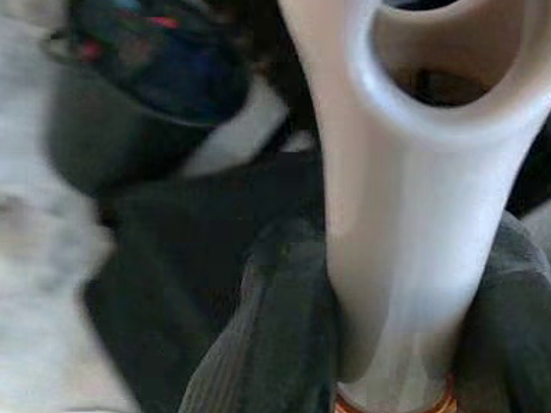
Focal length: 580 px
Which one is more distant from the lens: the point at column 57, row 131 or the point at column 140, row 310?
the point at column 57, row 131
What depth would a depth sensor at the camera report for the point at column 85, row 92?
approx. 84.1 cm
The point at column 11, row 348 — depth?
approx. 83.3 cm
What distance is the point at column 138, row 220 from the camera at?
approx. 76.5 cm
The point at column 138, row 220 to the point at column 365, row 189, how far?
approx. 72.6 cm
How far off is the point at column 7, row 408 from whoever took this picture?
approx. 78.9 cm
how far is the point at column 7, row 408 from the point at column 57, row 131 in real life
approx. 40.1 cm
